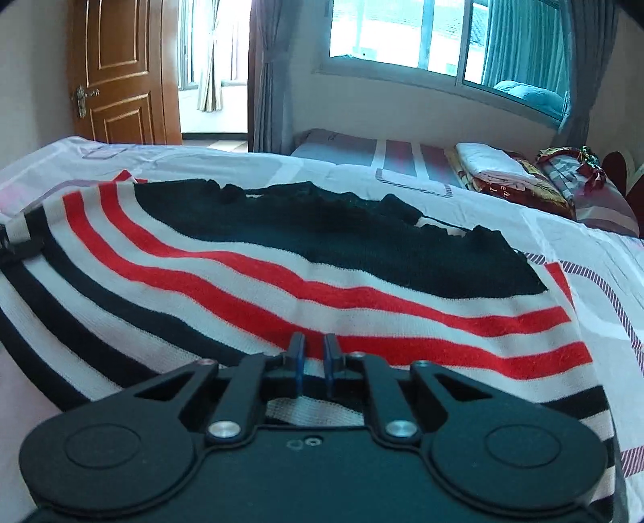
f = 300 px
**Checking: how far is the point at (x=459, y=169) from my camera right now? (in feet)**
4.4 feet

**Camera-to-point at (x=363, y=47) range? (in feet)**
4.8 feet

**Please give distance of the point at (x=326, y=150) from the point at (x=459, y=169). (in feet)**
2.3 feet

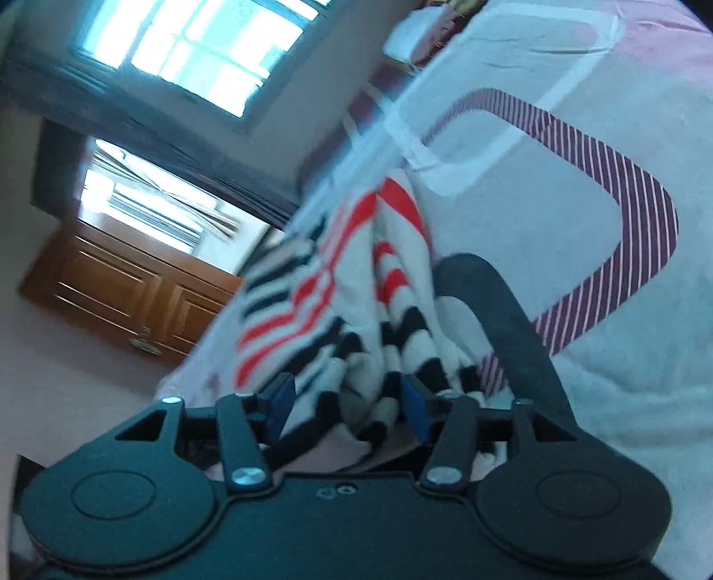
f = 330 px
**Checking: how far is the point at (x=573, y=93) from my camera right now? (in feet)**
0.5 feet

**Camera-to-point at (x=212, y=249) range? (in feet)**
12.4 feet

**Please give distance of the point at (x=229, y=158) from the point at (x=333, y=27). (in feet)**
3.2 feet

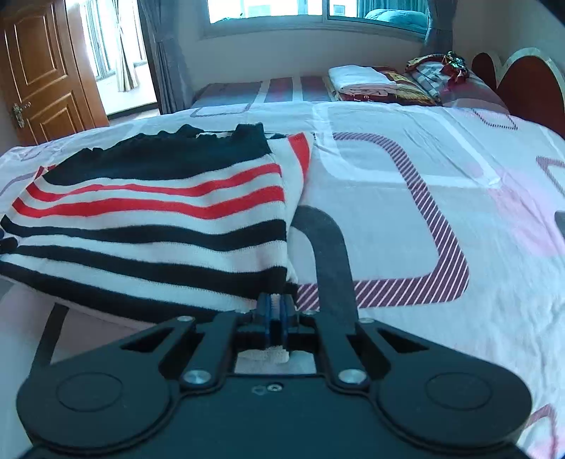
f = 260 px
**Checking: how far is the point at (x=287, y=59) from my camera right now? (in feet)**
5.0 feet

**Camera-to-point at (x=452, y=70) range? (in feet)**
3.2 feet

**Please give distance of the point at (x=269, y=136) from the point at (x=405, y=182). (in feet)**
0.6 feet

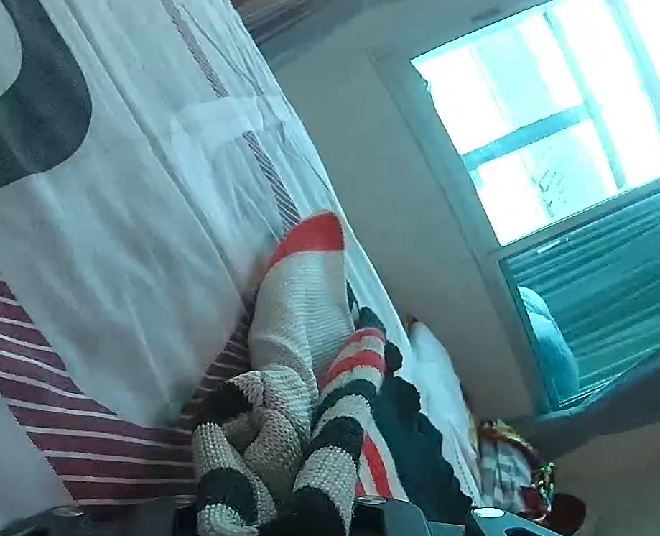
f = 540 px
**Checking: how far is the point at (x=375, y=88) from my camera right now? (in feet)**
6.0 feet

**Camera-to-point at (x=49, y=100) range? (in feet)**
0.4 feet

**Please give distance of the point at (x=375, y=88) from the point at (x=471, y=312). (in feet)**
3.1 feet

